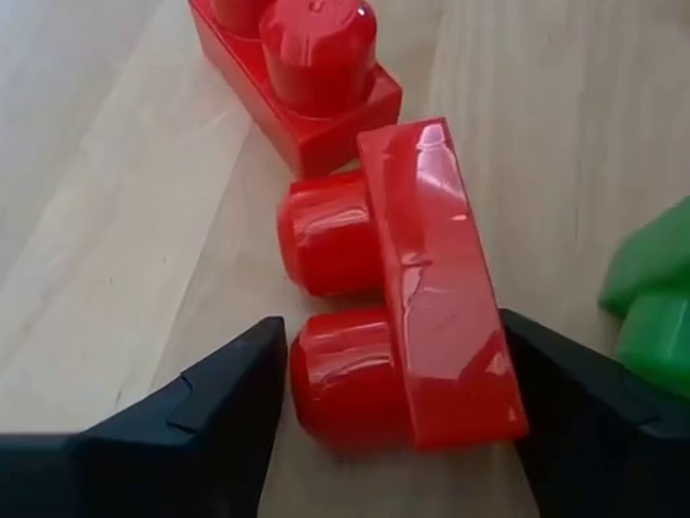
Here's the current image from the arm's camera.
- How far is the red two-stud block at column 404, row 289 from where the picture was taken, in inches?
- The camera is 3.2 inches from the red two-stud block at column 404, row 289.
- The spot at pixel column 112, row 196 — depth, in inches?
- 5.0 inches or so.
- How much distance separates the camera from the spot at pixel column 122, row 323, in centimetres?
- Roughly 11.2 centimetres from the viewpoint.
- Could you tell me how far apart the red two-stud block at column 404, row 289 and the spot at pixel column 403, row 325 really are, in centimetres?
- Around 0.6 centimetres.
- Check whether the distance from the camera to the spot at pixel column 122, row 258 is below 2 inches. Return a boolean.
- false
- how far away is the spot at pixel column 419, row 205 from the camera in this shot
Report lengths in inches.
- 3.4 inches or so.
